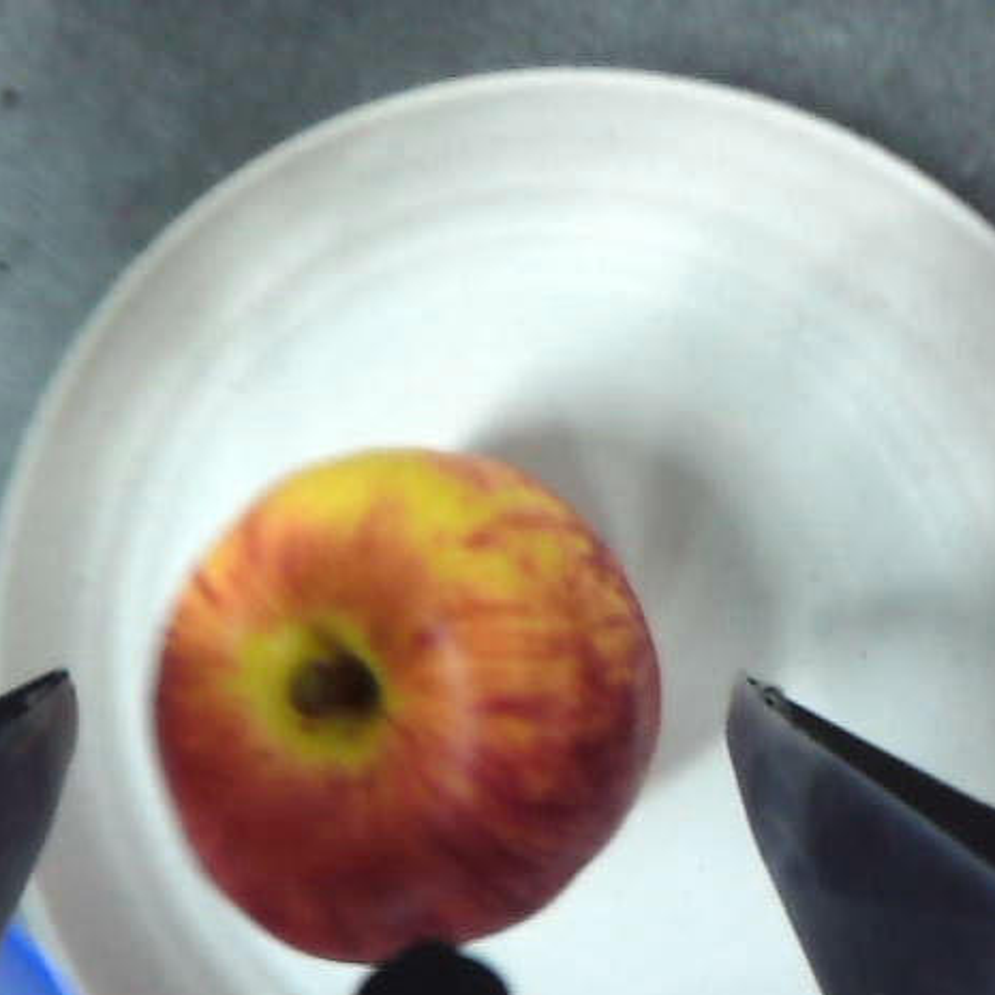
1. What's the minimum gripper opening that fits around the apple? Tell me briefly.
Approximately 0.068 meters.
